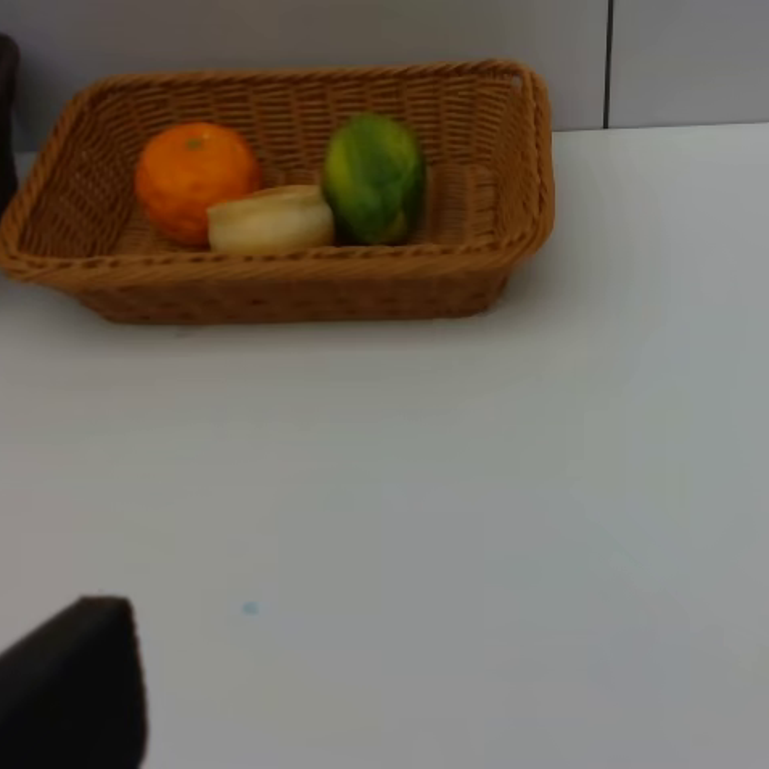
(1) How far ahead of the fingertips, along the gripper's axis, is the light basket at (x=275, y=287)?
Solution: 408 millimetres
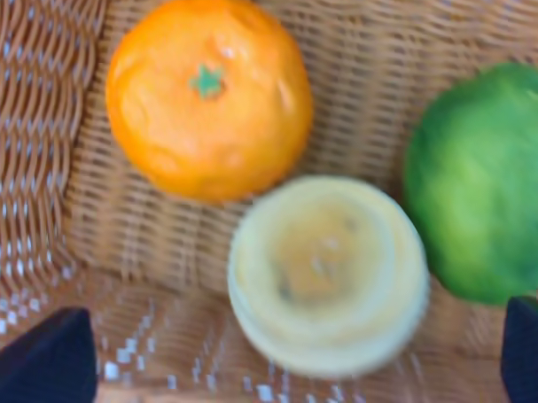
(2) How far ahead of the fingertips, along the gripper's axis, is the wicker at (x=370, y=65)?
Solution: 131 millimetres
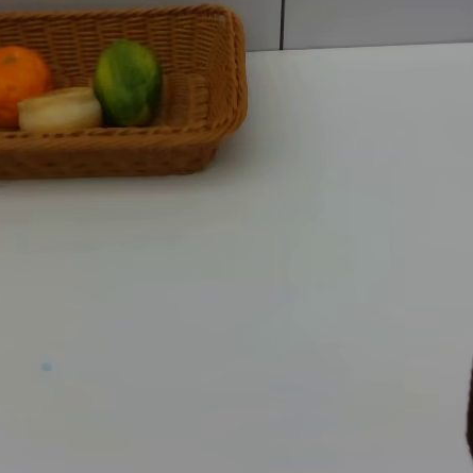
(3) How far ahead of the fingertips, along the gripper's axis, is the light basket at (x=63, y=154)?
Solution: 409 millimetres
